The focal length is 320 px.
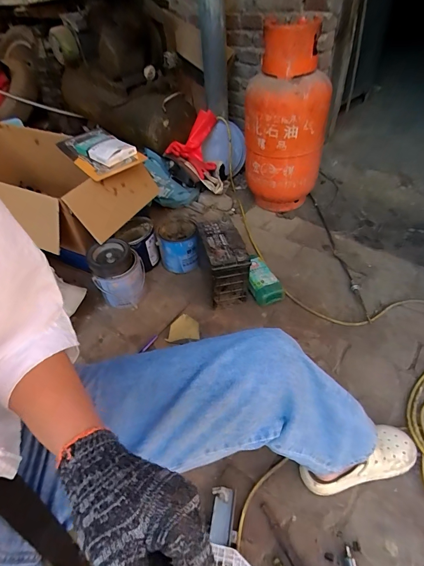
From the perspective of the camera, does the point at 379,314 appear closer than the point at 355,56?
Yes

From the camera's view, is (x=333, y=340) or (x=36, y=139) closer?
(x=333, y=340)

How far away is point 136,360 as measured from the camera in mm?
460

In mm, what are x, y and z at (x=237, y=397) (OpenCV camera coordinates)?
(33, 149, 421)

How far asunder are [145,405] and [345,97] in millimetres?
1883

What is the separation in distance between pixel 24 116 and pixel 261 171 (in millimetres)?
1726

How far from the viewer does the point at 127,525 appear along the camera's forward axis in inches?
8.37

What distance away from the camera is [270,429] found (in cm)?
46.4

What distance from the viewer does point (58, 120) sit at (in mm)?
2096

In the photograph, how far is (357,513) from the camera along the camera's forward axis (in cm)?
69.4

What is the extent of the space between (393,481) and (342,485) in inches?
4.77

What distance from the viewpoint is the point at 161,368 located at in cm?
44.0

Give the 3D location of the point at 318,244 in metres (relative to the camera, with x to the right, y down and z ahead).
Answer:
(0.430, -0.154, 1.304)

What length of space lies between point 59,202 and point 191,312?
550 mm

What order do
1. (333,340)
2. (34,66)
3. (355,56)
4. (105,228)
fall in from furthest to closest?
(34,66), (355,56), (105,228), (333,340)

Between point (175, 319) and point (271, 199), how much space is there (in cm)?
74.1

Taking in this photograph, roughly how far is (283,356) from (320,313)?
2.256 feet

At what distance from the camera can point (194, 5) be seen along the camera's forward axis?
1651mm

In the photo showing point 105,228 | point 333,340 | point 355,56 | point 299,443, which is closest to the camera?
point 299,443

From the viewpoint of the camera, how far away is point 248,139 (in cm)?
136.9

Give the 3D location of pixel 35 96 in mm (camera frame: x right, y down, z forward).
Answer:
(-1266, -1337, 2309)

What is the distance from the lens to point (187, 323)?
3.541ft

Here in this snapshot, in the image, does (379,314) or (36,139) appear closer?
(379,314)
